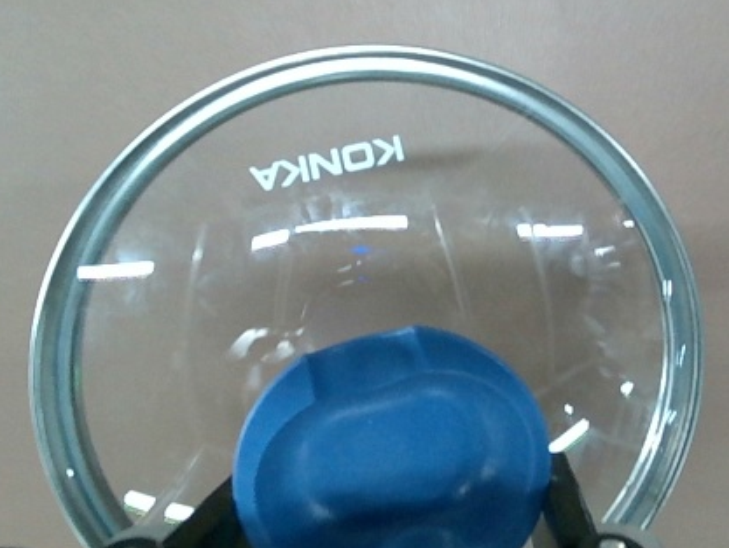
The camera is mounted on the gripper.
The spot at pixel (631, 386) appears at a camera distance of 21.0 cm.
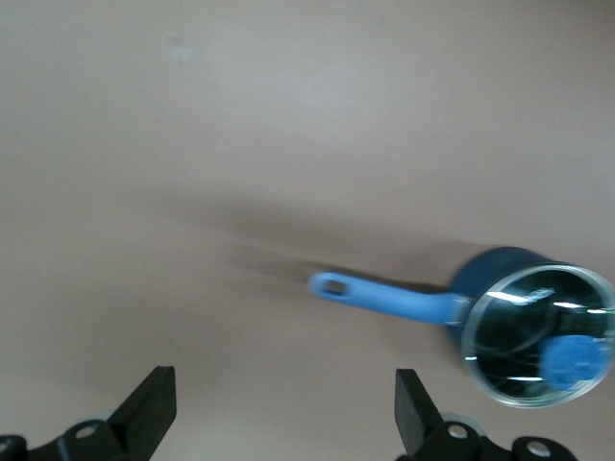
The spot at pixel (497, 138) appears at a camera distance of 43.3 cm.
